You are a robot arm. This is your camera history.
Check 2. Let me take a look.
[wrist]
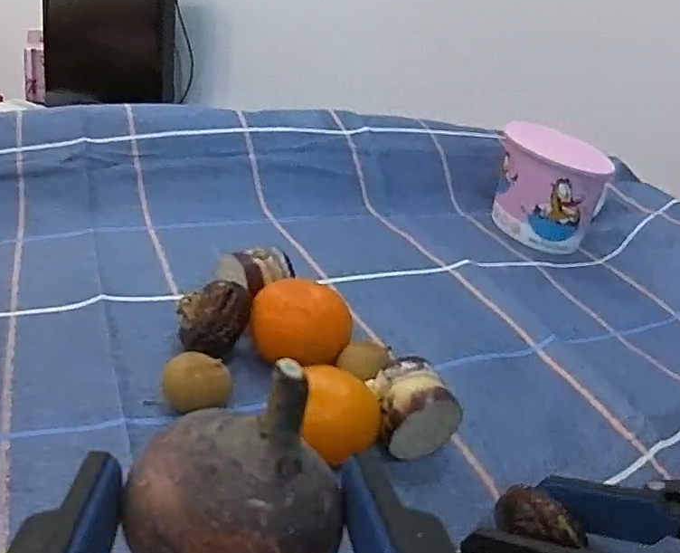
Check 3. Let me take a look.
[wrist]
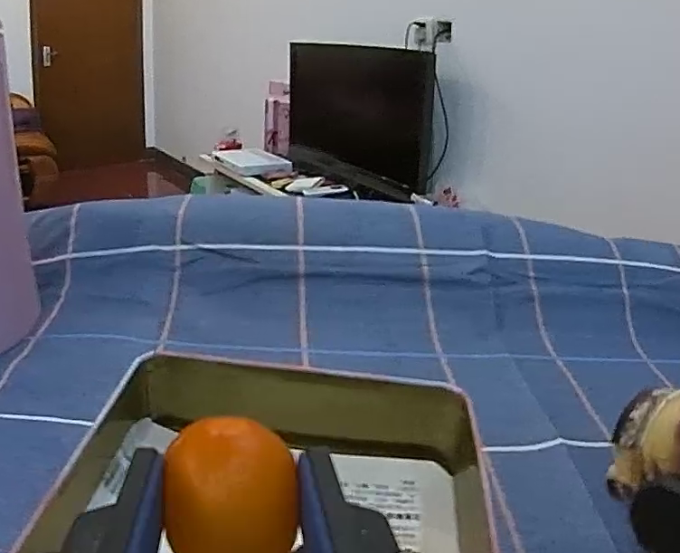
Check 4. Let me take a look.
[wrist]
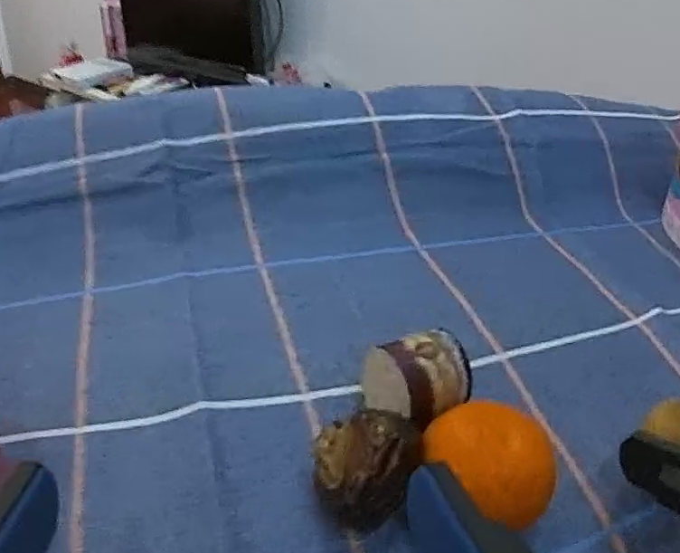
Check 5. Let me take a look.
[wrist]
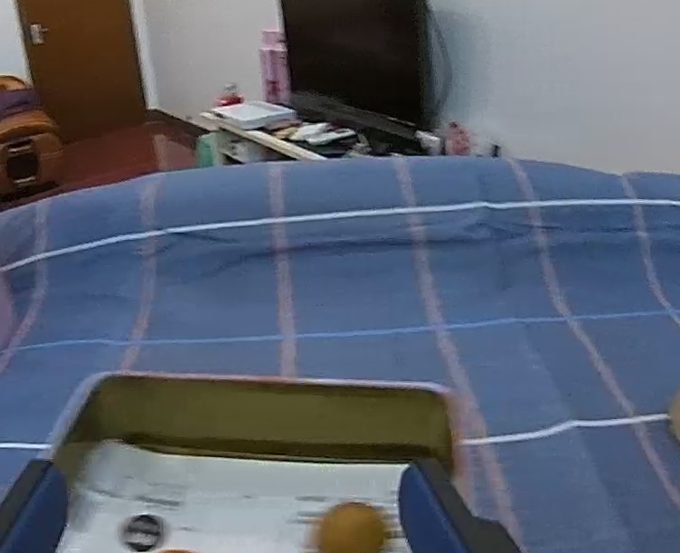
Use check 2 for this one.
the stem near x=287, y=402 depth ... 10.6 cm
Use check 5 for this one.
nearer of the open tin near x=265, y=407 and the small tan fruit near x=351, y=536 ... The small tan fruit
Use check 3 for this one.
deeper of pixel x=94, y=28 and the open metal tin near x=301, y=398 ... Pixel x=94, y=28
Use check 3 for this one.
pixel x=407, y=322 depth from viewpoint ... 38.0 cm
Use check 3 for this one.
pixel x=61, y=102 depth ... 365.3 cm
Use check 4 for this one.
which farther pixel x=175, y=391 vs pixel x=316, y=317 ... Pixel x=316, y=317
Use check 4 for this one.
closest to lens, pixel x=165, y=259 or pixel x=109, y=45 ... Pixel x=165, y=259
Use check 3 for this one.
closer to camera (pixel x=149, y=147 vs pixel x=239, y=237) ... Pixel x=239, y=237
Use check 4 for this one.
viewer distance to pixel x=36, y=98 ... 310.1 cm
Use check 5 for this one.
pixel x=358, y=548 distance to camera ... 17.5 cm
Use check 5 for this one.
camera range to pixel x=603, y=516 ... 20.2 cm
